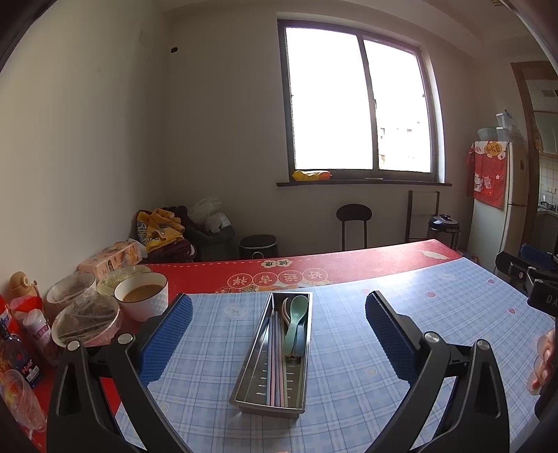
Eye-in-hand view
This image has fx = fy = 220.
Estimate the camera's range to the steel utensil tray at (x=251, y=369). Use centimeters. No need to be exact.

Estimated at 29 cm.

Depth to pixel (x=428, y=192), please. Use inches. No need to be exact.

Depth: 58 in.

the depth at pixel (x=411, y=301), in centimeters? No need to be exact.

Its depth is about 43 cm.

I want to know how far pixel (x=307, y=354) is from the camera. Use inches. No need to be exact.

Its depth is about 11 in.

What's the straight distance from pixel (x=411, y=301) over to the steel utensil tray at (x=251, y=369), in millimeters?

Approximately 393 mm.

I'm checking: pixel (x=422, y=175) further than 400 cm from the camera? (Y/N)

N.

